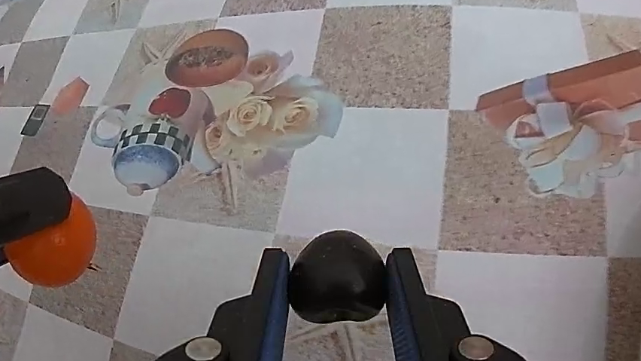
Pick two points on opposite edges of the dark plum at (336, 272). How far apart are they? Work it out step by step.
True size ≈ 2.4 cm
Edge pixels: (335, 230), (338, 322)
Size in the image = sqrt((338 - 335)^2 + (322 - 230)^2) = 92 px
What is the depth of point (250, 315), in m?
0.089
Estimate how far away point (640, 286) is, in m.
0.136
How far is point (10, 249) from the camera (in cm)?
12.2
